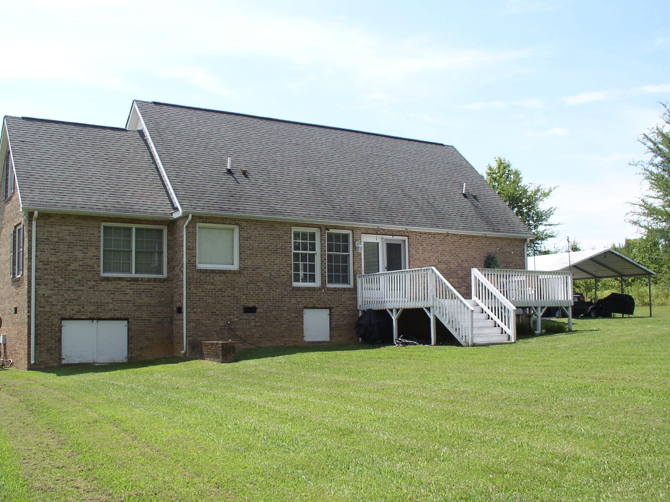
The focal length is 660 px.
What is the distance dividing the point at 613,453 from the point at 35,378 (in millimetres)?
12012

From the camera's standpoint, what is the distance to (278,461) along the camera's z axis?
236 inches

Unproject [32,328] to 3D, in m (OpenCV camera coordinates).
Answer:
(-7.47, 1.91, 16.27)

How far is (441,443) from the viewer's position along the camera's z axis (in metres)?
6.46

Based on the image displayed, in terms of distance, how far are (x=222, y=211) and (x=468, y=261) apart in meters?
8.83

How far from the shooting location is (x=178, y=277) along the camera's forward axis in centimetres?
1769

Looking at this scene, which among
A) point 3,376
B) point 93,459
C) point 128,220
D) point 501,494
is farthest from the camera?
point 128,220

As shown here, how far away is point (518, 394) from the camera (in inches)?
344

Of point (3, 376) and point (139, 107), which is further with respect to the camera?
point (139, 107)

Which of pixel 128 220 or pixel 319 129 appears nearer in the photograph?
pixel 128 220

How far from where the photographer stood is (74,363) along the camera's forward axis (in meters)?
16.9

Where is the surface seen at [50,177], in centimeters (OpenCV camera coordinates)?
(-754, -194, 1747)

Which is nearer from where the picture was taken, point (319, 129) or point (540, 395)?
point (540, 395)

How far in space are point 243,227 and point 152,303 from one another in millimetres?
3199

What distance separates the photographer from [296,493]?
16.9 feet

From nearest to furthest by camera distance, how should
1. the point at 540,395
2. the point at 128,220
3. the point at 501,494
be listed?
the point at 501,494
the point at 540,395
the point at 128,220

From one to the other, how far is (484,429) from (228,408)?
11.4 ft

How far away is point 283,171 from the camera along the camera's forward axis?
819 inches

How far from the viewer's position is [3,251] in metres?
20.8

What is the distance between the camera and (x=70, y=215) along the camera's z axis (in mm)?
16963

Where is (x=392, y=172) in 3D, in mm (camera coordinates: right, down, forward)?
(2034, -2821, 23714)

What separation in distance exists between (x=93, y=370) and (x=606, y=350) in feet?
37.0

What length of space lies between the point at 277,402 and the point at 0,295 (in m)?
15.3
